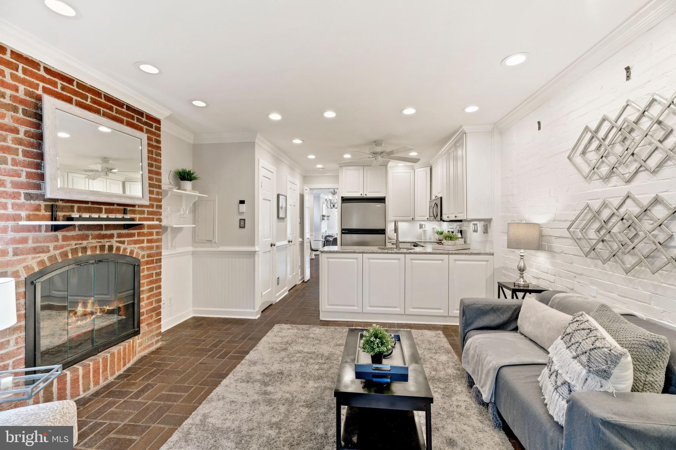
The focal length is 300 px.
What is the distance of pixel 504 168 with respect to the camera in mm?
3682

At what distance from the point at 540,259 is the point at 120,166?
4.01 meters

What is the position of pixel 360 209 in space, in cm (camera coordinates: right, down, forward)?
(42, -30, 566)

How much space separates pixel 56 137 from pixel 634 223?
384 cm

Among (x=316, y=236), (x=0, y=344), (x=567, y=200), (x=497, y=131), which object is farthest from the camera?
(x=316, y=236)

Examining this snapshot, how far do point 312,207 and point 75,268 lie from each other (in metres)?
5.75

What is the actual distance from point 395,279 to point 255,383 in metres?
2.14

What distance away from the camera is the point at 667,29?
168 cm

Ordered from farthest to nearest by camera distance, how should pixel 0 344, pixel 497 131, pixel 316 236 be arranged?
1. pixel 316 236
2. pixel 497 131
3. pixel 0 344

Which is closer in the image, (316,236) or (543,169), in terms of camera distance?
(543,169)

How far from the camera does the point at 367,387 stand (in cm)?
159

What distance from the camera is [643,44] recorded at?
1.83 meters

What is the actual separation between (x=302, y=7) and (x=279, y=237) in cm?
386

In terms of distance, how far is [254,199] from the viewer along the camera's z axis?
415 centimetres

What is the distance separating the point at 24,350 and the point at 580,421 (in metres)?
3.05

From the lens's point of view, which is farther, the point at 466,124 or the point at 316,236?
the point at 316,236

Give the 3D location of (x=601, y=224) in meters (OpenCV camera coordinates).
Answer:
(1.83, -0.01, 2.09)

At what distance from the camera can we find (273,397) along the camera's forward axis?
2.20 metres

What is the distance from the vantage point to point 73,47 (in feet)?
6.88

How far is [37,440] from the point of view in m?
1.30

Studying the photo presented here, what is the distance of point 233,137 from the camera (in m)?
4.15

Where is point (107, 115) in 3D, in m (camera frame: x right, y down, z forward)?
(-2.01, -0.95, 2.61)

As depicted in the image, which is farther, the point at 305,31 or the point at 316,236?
the point at 316,236
